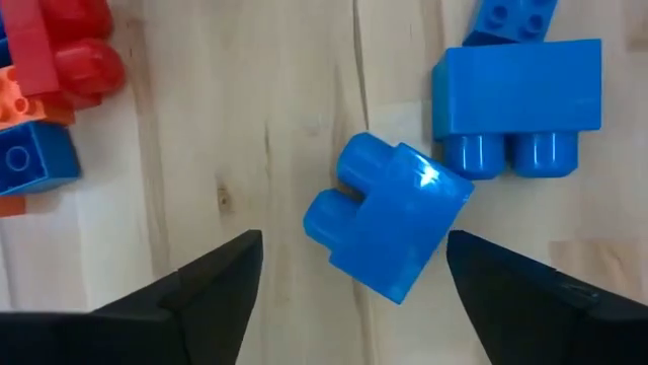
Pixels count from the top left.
[INFO] closer to viewer pixel (106, 257) vs the blue two-stud block near (390, 217): The blue two-stud block near (390, 217).
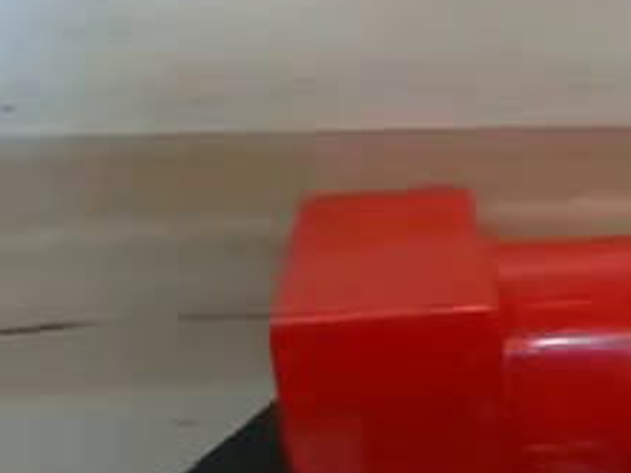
[INFO] closer to viewer pixel (96, 296) vs pixel (503, 419): Pixel (503, 419).
